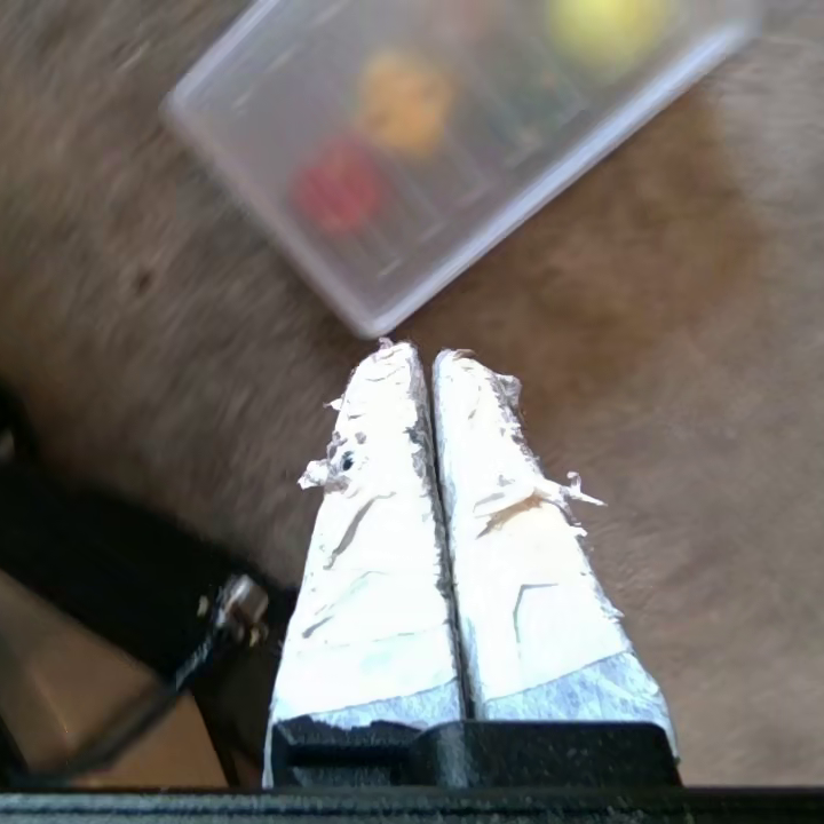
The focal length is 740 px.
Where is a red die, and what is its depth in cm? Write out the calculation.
Position in the image: (335, 190)
Opposite edges: (312, 219), (373, 158)
Apparent span = √((373 - 312)² + (219 - 158)²) = 86 px
Actual span ≈ 5.2 cm
Depth = focal length · actual span / apparent span = 740 · 5.2 / 86 = 44.7 cm
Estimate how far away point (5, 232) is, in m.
0.528
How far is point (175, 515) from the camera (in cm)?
59.1
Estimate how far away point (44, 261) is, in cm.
53.3
